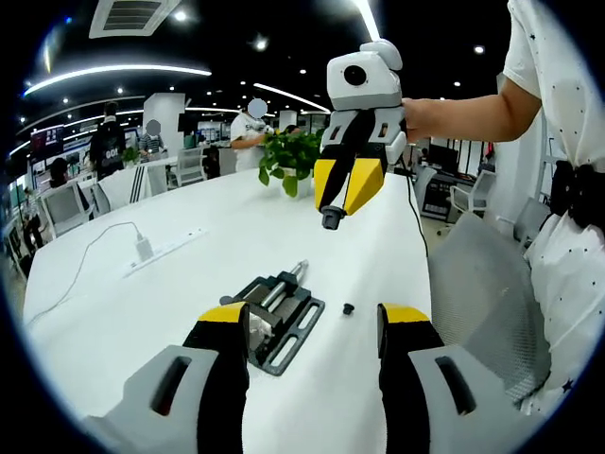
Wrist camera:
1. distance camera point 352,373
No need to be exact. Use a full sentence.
Measured from the camera, point 352,373 is 0.20 m away.
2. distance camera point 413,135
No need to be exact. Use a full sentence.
Measured from the camera, point 413,135 is 0.23 m away.
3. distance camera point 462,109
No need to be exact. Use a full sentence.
Measured from the camera, point 462,109 is 0.19 m away.
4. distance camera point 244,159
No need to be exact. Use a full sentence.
Measured from the camera, point 244,159 is 1.60 m away.
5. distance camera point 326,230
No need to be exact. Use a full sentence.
Measured from the camera, point 326,230 is 0.59 m away.
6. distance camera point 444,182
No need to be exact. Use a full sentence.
Measured from the camera, point 444,182 is 2.35 m away.
